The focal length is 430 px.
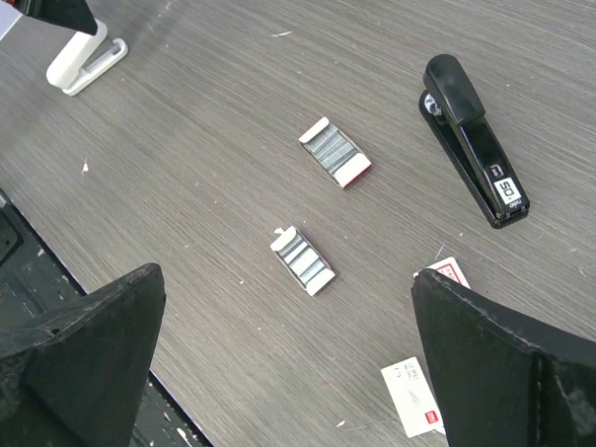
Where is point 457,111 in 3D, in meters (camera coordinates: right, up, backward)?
(0.130, 0.091, -0.347)

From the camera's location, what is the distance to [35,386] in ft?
0.246

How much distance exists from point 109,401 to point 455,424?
88 mm

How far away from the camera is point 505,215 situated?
13.55 inches

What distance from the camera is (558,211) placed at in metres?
0.359

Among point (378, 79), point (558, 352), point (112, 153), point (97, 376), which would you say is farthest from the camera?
point (112, 153)

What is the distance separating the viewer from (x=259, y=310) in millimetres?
411

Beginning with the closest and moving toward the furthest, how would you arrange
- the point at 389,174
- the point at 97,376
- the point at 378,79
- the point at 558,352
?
the point at 558,352 < the point at 97,376 < the point at 389,174 < the point at 378,79

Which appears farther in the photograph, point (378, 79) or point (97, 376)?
point (378, 79)

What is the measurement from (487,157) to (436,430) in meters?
0.222

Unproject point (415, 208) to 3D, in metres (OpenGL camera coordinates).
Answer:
(0.109, 0.014, -0.395)

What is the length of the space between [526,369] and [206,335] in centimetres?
37.6

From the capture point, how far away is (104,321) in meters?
0.102

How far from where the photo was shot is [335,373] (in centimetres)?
37.4

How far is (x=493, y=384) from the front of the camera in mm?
89

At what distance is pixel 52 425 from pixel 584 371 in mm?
92

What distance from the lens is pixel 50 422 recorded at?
0.080 m

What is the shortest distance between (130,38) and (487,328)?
61.7 cm

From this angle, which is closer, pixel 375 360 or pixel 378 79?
pixel 375 360

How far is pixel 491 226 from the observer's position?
37.1 cm

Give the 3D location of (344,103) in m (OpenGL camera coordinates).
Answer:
(0.049, 0.126, -0.449)

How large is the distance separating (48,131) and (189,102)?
216 mm
